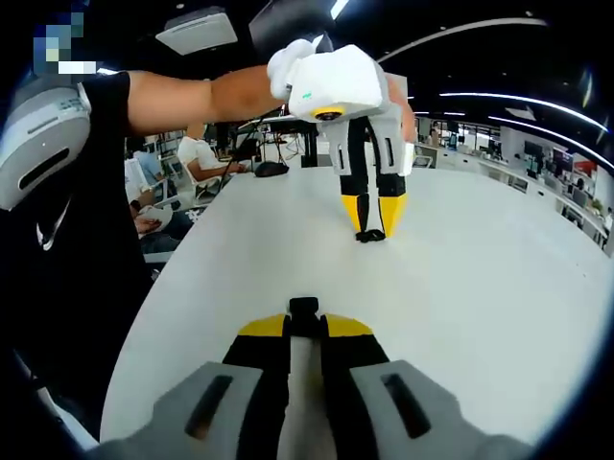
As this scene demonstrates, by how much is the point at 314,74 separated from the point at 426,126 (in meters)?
6.228

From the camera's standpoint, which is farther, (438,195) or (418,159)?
(418,159)

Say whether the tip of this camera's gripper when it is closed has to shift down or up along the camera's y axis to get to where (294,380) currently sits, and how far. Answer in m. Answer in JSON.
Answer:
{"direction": "down", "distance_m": 0.029}

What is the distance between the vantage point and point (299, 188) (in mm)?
419

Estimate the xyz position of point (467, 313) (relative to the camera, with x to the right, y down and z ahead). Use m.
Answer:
(0.128, 0.067, 0.112)

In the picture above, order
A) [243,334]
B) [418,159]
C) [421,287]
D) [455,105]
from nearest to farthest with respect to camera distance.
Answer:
[243,334] → [421,287] → [418,159] → [455,105]

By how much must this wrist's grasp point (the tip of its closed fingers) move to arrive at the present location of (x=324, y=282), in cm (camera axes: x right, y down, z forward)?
(0.4, -1.1, 3.8)

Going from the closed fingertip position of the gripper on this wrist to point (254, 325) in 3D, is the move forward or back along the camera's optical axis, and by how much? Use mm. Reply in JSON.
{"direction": "back", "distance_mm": 32}

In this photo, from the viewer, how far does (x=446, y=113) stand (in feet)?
12.844

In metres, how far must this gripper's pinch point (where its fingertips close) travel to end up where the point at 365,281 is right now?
0.053

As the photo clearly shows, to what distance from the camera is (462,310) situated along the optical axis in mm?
116

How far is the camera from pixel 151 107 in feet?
0.743

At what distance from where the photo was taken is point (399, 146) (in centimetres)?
15.3

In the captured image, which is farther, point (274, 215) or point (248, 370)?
point (274, 215)

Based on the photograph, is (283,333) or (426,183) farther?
(426,183)

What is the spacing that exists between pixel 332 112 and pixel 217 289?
0.172 m

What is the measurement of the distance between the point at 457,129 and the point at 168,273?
609.2 centimetres

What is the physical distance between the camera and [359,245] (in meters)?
0.213

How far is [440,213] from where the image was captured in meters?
0.285

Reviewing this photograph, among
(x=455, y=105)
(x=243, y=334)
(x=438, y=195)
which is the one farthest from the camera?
(x=455, y=105)

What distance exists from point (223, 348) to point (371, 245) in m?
0.173

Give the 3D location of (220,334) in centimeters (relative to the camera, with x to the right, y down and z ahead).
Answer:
(-5.9, 7.3, 11.7)

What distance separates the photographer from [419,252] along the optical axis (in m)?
0.193

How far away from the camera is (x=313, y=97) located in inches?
4.74

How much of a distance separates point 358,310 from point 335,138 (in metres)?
0.165

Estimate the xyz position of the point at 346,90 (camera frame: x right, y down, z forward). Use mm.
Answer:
(28, -94, 112)

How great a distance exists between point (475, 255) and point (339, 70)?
0.236 meters
